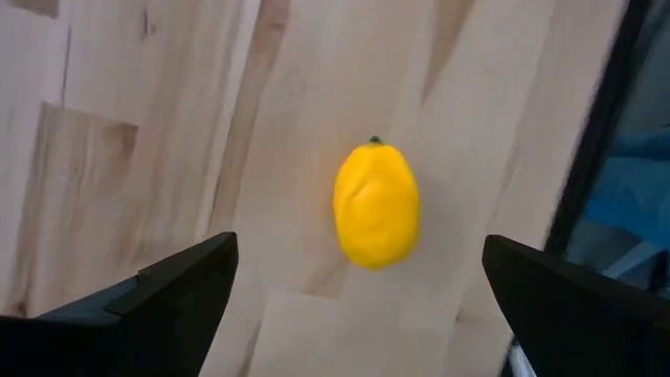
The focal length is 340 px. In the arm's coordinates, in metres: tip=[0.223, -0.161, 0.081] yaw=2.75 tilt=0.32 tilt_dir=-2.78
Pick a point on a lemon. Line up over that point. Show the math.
Lemon: pixel (376, 205)
Spot straight below the gripper: (317, 203)
Gap right in the picture ≈ 0.022 m
Gap up in the picture ≈ 0.005 m
Picture right, in the arm's axes = (cos(yaw), sin(yaw)) = (cos(2.75), sin(2.75)) = (-0.924, 0.382)
Picture up, in the arm's axes = (-sin(yaw), cos(yaw)) = (-0.382, -0.924)
Move = gap right · picture right + gap up · picture up = 0.022 · (-0.924, 0.382) + 0.005 · (-0.382, -0.924) = (-0.022, 0.004) m
Goal = tip + move = (0.223, -0.161) + (-0.022, 0.004) = (0.201, -0.157) m
Distance to move = √((-0.022)² + 0.004²) = 0.022 m
Already lined up (within 0.02 m)? 0.022 ≥ 0.02, so no
